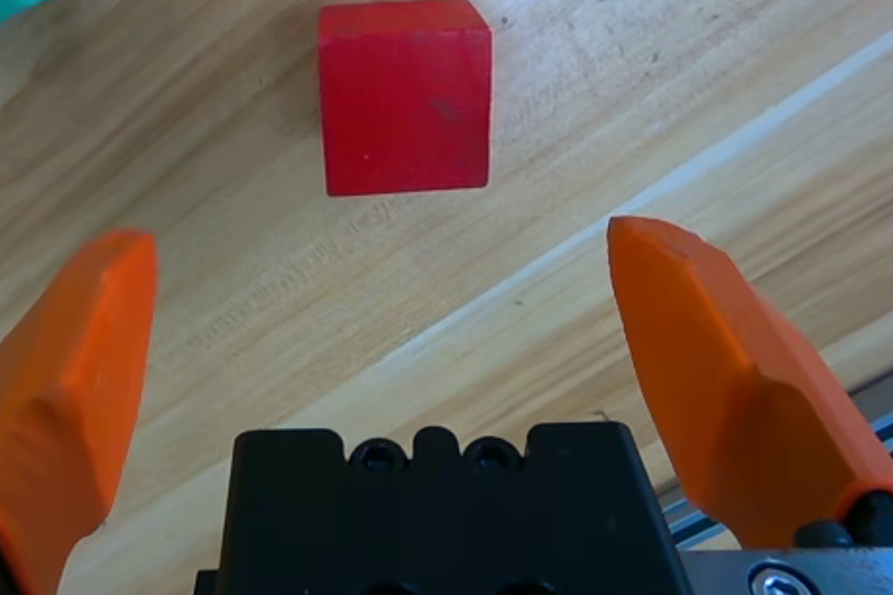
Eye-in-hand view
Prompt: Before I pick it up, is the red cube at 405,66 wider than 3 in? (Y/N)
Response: N

